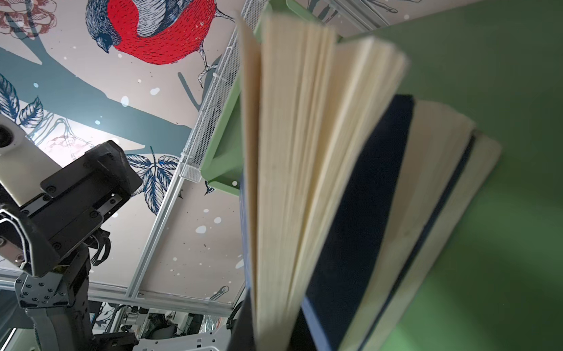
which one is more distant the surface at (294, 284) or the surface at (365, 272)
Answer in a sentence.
The surface at (365, 272) is deeper.
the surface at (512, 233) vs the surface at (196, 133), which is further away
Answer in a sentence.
The surface at (196, 133) is further.
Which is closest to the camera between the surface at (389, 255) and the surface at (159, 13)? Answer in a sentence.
The closer one is the surface at (389, 255).
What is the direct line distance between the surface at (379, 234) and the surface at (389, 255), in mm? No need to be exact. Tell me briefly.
9 mm or so.
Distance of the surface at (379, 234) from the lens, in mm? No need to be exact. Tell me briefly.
93 mm from the camera.
